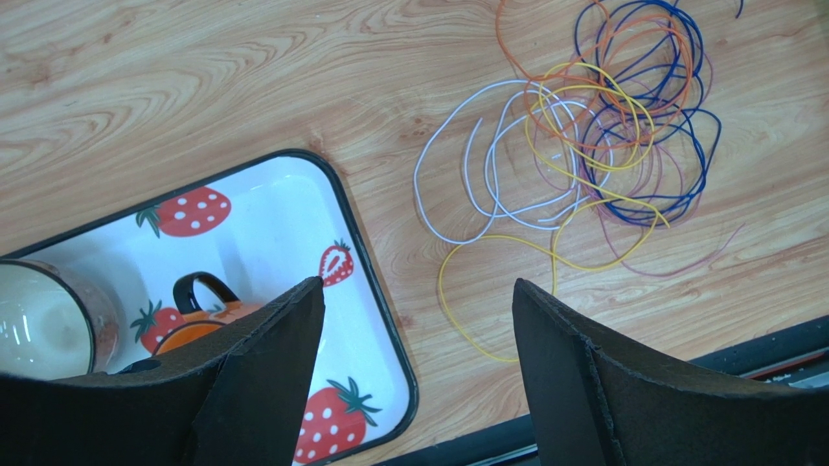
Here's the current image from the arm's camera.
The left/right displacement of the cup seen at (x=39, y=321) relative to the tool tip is 327 mm to the left.
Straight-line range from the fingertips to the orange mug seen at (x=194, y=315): 222 mm.
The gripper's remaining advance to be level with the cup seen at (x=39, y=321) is 89 mm.
